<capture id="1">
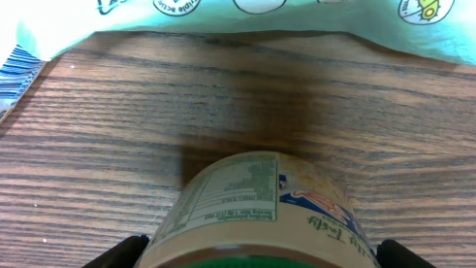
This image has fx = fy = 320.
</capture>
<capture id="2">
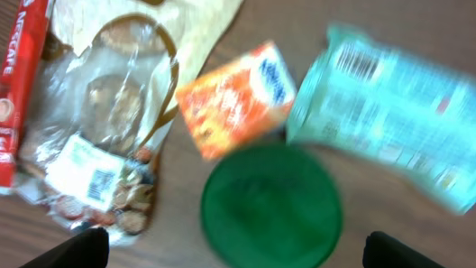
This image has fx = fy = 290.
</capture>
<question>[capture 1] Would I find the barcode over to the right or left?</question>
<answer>left</answer>
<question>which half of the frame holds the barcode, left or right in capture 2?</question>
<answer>right</answer>
